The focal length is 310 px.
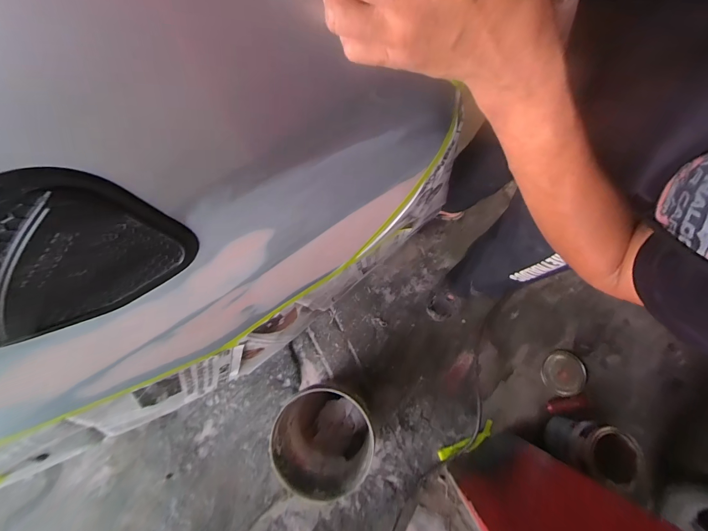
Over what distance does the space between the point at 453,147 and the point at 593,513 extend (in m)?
0.62

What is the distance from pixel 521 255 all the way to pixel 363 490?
98.1 centimetres

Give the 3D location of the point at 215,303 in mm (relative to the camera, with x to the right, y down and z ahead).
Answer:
(-196, 55, 444)

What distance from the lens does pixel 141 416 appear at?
2.225 feet

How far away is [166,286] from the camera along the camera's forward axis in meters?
0.37

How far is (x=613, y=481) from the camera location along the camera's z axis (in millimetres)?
847

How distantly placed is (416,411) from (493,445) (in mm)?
273

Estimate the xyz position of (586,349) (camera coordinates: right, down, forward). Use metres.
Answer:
(0.831, 0.302, 1.118)

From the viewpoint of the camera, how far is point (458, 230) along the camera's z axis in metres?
1.31

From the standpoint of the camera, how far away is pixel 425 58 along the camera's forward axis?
0.20m

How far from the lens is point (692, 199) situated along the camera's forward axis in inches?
7.88

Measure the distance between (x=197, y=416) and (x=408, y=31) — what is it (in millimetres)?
1327

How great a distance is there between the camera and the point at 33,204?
0.687ft

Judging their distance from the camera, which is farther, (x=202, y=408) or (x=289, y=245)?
(x=202, y=408)

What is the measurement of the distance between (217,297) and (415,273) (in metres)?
0.93

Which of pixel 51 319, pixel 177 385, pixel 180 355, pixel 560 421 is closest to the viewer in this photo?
pixel 51 319

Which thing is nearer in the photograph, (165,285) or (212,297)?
(165,285)

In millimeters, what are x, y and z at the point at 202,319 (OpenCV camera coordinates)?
(-222, 79, 458)

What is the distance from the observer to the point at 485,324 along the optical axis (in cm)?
115.4

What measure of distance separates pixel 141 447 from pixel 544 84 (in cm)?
152.3

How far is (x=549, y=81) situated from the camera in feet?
0.67

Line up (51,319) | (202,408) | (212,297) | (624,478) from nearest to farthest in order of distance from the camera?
(51,319)
(212,297)
(624,478)
(202,408)

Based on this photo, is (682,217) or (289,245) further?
(289,245)
